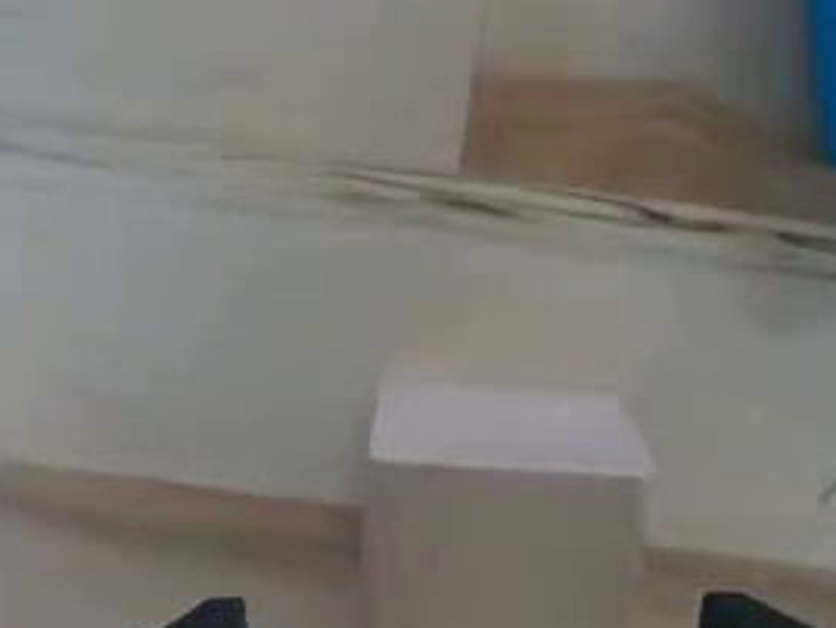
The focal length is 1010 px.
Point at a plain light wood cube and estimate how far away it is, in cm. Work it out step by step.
Location: (505, 551)
Opposite edges: (366, 552), (639, 570)
Size in pixels = √((639 - 366)² + (570 - 552)²) = 274 px
Actual size ≈ 3.6 cm
Depth = focal length · actual size / size in pixels = 1010 · 3.6 / 274 = 13.3 cm
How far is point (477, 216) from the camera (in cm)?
12.2
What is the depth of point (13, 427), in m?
0.13
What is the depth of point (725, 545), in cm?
13.4
